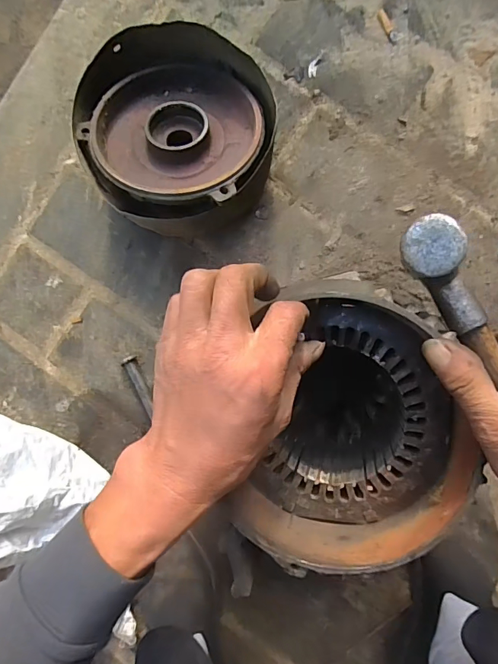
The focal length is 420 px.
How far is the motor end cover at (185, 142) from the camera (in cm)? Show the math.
Edge pixels: (175, 21), (177, 237)
Real size ≈ 26.0 cm
Apparent size = √((177 - 175)² + (237 - 21)²) = 216 px
Distance from the camera = focal length × real size / apparent size = 420 × 26.0 / 216 = 50.6 cm
